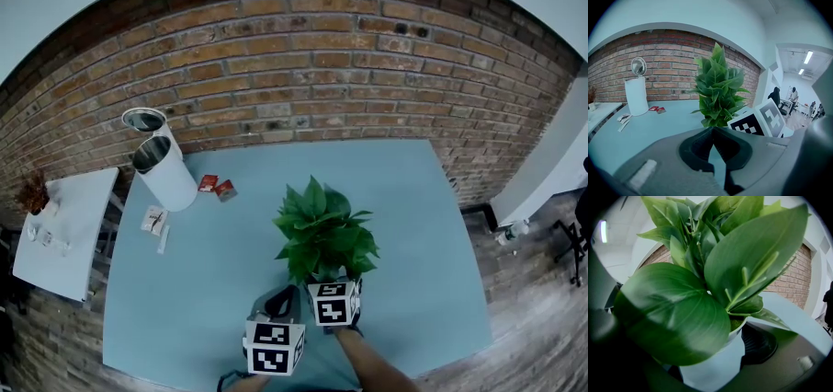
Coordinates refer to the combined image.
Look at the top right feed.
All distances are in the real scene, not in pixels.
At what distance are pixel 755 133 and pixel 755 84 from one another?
1.41m

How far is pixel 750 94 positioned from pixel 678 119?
4.164ft

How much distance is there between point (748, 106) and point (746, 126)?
53.02 inches

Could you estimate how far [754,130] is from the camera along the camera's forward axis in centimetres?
6.8

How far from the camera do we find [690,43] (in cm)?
42.8

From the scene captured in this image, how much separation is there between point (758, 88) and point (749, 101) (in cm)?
40.3

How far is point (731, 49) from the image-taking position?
0.61 m

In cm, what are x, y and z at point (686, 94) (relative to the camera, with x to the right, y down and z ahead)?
(-23.2, -3.9, 56.7)

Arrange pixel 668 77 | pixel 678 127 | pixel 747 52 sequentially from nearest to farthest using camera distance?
pixel 678 127 < pixel 668 77 < pixel 747 52

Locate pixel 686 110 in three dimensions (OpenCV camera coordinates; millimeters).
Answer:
(-166, 85, 395)

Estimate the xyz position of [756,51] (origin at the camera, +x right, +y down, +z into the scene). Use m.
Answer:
(0.728, -0.747, 0.656)

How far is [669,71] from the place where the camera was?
1.439 ft

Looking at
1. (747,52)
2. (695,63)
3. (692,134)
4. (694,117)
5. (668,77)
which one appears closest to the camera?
(692,134)

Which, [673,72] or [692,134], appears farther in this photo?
[673,72]

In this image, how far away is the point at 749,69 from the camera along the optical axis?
86.4 centimetres

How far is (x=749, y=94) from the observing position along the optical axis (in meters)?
1.08

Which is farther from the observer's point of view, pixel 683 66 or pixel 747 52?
pixel 747 52

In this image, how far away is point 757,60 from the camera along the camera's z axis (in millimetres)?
715

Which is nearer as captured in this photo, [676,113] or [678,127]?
[678,127]

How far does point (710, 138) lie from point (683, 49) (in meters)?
0.65

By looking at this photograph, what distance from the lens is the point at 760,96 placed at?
113.2 cm

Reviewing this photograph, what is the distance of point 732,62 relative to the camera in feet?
2.25

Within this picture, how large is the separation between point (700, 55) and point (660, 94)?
0.52 m
